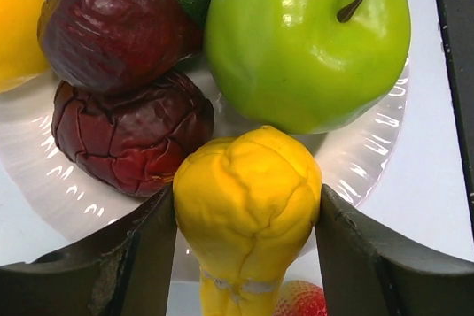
The yellow banana at pixel (245, 204) has a width of 49 mm.
The 3D distance between the yellow banana at pixel (245, 204) and the green apple at pixel (306, 30) comes to 59 mm.
From the camera's viewpoint, the farther of the yellow banana at pixel (245, 204) and the white plate at pixel (364, 158) is the white plate.
